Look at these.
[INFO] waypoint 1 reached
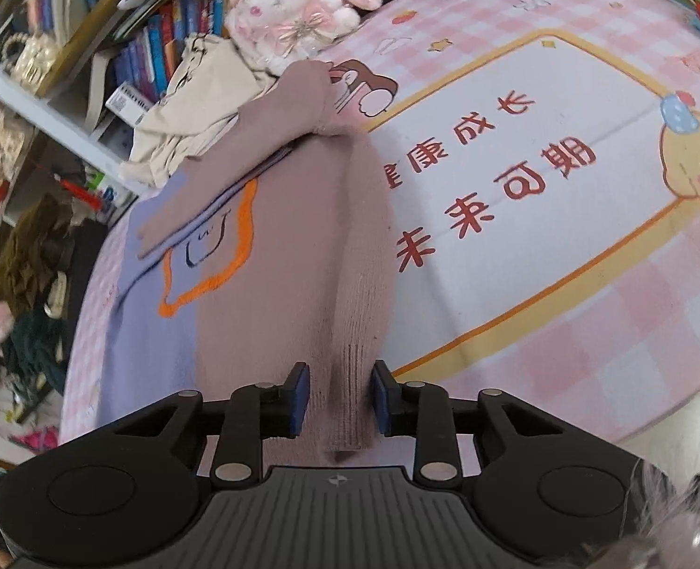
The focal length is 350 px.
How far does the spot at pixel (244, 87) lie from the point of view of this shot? 452 millimetres
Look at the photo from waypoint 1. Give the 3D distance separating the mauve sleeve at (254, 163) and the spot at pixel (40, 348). 634 millimetres
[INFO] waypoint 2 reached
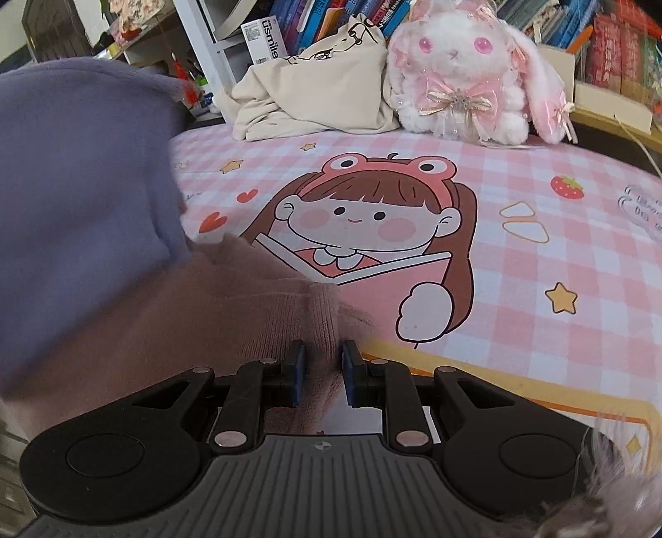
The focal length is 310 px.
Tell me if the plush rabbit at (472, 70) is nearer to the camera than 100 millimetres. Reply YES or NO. NO
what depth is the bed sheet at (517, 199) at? 221 millimetres
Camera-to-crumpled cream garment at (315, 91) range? 380 millimetres
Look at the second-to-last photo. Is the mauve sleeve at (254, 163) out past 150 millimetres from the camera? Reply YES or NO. YES
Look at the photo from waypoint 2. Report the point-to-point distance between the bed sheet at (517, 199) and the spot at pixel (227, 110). 460 millimetres
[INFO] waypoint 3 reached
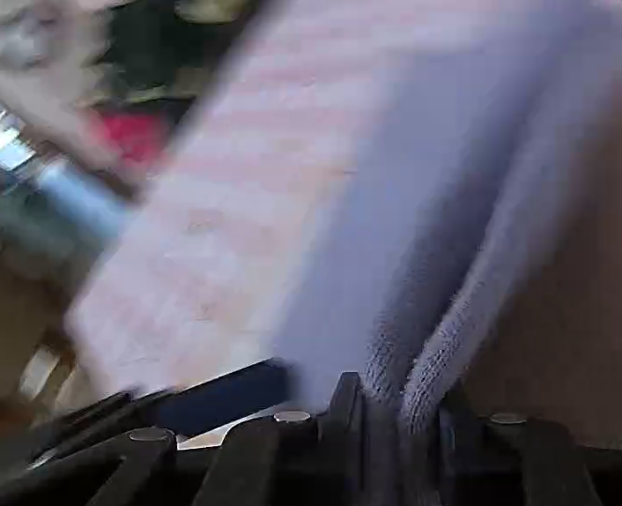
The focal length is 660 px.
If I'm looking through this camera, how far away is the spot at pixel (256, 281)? 421 millimetres
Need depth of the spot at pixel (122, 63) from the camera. 850 millimetres
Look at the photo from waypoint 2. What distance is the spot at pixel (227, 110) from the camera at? 457 millimetres
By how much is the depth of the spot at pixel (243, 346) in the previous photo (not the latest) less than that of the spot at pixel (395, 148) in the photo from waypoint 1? 81 millimetres
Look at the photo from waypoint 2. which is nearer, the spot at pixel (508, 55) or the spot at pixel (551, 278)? the spot at pixel (551, 278)
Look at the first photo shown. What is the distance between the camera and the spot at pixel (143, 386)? 271 millimetres
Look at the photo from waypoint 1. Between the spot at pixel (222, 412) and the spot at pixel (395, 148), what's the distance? 213 millimetres
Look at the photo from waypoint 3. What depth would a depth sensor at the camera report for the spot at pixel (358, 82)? 457 millimetres
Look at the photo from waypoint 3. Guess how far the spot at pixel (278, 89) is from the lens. 559 millimetres
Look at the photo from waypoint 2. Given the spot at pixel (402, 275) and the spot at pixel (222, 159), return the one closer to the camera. the spot at pixel (402, 275)
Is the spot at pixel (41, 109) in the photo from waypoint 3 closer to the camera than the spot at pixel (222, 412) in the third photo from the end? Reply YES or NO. NO
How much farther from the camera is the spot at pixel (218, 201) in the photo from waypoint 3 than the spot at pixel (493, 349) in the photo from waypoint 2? 383 millimetres
